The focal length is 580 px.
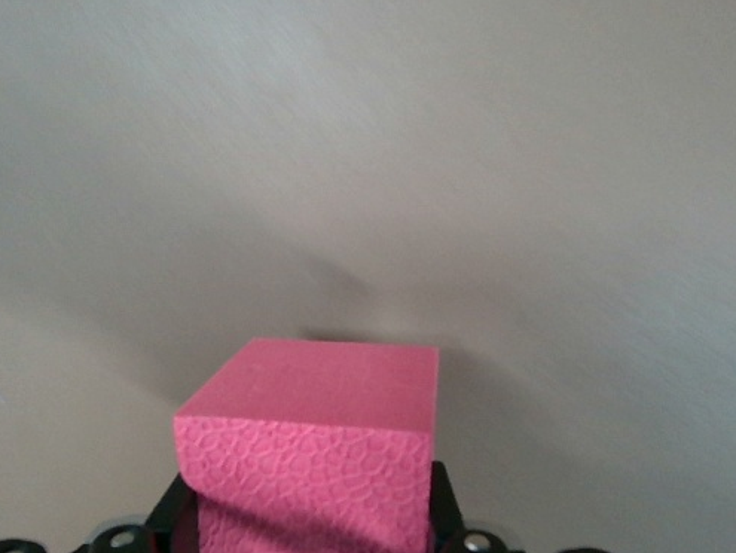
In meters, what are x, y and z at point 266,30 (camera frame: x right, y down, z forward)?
(-0.037, -0.089, 0.208)

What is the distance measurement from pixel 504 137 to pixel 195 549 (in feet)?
0.533

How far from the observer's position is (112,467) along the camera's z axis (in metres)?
0.244

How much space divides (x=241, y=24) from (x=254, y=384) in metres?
0.135

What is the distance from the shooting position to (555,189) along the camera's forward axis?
20.8 centimetres

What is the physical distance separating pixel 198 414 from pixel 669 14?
194mm

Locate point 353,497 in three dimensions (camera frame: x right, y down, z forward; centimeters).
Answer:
(-0.3, 4.9, 12.6)

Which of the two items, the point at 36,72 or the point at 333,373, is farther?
the point at 36,72

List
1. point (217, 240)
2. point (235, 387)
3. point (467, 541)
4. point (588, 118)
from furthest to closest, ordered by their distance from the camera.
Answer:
point (217, 240) → point (588, 118) → point (235, 387) → point (467, 541)

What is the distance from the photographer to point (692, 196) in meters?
0.204

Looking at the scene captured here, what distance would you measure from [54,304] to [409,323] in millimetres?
147

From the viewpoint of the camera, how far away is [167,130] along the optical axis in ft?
0.714

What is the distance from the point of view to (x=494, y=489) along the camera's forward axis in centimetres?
22.9

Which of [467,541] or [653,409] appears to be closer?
[467,541]

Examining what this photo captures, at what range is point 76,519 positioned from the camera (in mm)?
251

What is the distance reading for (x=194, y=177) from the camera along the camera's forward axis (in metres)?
0.220

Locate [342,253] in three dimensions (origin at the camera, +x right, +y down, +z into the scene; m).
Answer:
(-0.010, -0.009, 0.219)

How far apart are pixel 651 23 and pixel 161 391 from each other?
0.228 metres

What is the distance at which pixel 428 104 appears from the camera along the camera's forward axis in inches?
8.16

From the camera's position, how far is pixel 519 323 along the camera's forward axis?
0.217 meters

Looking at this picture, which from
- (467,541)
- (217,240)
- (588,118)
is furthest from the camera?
(217,240)

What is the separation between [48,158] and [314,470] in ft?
0.573

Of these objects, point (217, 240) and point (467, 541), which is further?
point (217, 240)
